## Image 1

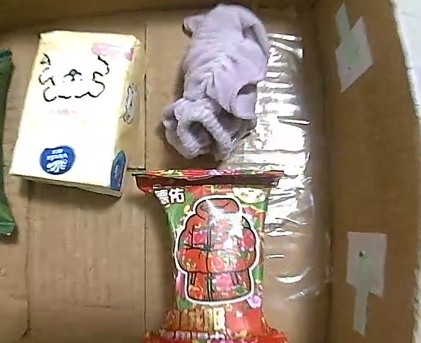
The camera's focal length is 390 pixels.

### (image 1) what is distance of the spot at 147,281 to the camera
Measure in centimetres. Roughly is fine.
Its depth is about 23cm.

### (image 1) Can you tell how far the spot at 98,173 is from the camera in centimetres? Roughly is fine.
Somewhere near 20cm.

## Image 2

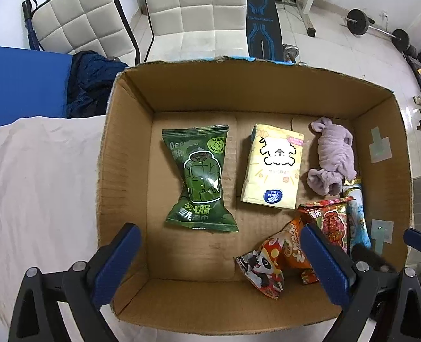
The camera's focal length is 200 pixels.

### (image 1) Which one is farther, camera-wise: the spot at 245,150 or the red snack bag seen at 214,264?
The spot at 245,150.

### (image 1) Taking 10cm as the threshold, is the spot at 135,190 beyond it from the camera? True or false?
true

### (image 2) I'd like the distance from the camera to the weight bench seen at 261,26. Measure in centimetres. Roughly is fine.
I'd say 94cm.

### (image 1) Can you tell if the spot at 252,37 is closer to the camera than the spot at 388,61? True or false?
false

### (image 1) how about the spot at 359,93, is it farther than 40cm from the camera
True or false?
false

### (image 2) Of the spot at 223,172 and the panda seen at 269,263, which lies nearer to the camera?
The panda seen at 269,263, by the look of it.

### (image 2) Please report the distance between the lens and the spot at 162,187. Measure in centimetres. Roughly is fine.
25cm.

